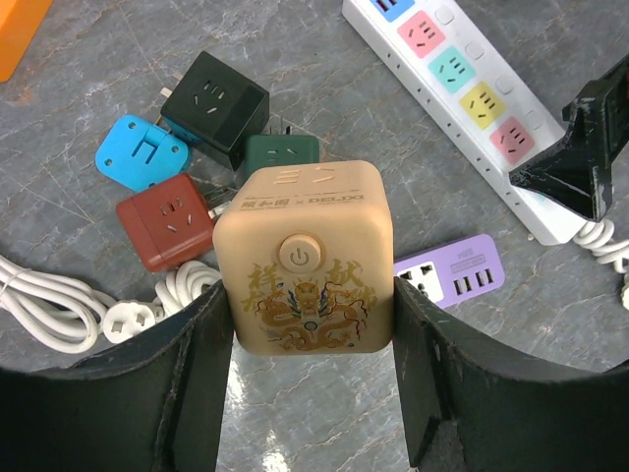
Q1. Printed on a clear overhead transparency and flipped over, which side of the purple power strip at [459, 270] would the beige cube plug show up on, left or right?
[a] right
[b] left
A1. a

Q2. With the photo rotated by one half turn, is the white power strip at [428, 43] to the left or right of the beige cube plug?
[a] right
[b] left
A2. b

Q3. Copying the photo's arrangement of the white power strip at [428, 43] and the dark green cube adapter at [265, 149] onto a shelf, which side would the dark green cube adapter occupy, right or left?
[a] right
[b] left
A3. b

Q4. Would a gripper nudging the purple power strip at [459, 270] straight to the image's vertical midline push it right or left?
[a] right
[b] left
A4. b

